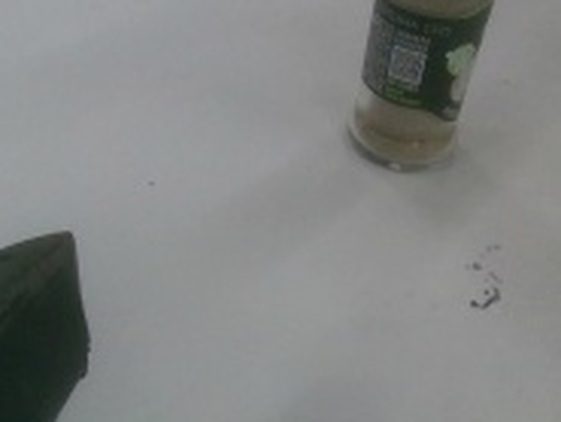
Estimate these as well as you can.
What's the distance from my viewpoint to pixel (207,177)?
230 millimeters.
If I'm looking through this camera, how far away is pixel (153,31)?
301 millimeters.
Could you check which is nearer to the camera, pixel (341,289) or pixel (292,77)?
Pixel (341,289).
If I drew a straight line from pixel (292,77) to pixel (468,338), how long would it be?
143 millimeters.
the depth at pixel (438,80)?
217 millimeters.
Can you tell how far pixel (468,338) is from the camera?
188 millimeters.
